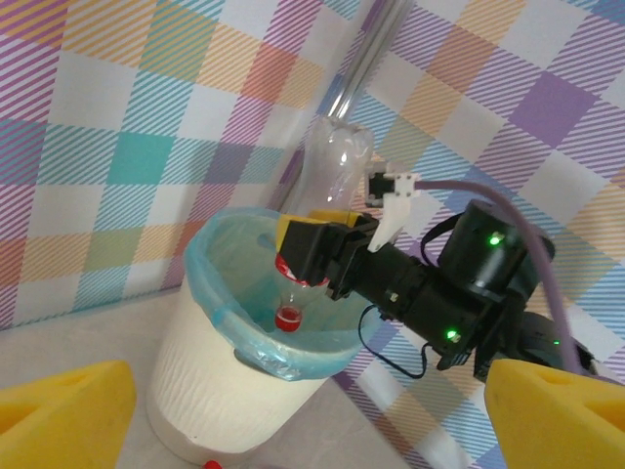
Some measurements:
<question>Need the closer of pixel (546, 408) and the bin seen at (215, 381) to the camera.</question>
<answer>Pixel (546, 408), it seems.</answer>
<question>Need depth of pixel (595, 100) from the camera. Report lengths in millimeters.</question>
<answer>About 570 mm.</answer>
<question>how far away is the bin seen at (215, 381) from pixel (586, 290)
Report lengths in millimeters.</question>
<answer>About 578 mm apart.</answer>
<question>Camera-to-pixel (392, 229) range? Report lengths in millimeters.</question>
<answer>Estimated at 338 mm.</answer>
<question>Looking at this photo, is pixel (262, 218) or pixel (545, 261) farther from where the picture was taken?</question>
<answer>My answer is pixel (262, 218).</answer>
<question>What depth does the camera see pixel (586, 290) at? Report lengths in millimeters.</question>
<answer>Approximately 601 mm.</answer>
